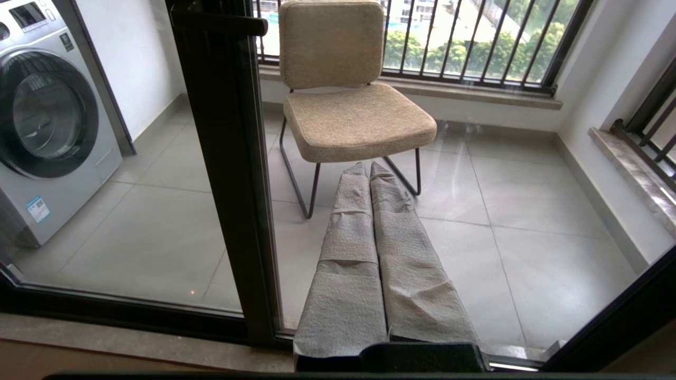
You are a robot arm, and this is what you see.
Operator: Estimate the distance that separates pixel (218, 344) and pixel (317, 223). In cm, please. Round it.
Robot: Around 67 centimetres, point to point.
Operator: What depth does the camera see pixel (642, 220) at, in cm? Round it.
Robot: It's 149 centimetres away.
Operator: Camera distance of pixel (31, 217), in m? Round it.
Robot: Depth: 1.33 metres.
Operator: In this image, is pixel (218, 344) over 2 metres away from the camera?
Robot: Nope
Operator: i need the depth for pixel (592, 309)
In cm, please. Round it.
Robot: Depth: 137 centimetres.
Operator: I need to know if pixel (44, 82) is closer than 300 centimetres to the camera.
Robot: Yep
